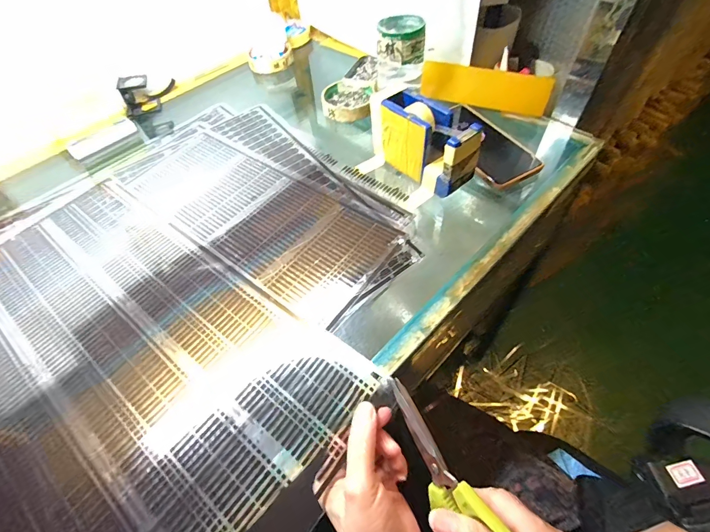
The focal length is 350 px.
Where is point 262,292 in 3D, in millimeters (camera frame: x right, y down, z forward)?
(-96, 27, 365)

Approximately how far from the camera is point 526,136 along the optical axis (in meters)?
0.531

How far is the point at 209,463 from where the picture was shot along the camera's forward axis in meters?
0.280

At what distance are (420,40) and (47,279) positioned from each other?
21.09 inches

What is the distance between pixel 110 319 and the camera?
0.363m

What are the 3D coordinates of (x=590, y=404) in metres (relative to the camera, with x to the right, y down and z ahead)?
(0.707, 0.418, 1.056)

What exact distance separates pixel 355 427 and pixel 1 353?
0.358 meters

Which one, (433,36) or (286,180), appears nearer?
(286,180)

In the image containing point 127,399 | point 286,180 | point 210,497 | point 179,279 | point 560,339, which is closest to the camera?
point 210,497

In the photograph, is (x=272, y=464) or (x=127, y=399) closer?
(x=272, y=464)

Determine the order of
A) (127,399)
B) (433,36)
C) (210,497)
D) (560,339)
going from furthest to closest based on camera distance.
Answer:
(560,339), (433,36), (127,399), (210,497)

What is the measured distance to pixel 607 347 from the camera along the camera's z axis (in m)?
1.036

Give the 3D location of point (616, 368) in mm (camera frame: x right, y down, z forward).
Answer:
(763, 301, 1025)

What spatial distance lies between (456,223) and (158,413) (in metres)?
0.562

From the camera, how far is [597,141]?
463 millimetres

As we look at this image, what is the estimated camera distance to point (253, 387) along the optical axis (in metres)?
0.312

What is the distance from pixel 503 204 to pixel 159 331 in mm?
570

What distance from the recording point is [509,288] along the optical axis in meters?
1.111

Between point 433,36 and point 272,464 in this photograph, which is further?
point 433,36

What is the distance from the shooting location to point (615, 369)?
1.025 metres

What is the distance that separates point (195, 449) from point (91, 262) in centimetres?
26.5

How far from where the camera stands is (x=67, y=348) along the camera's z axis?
13.61 inches

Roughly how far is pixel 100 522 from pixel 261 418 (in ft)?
0.429
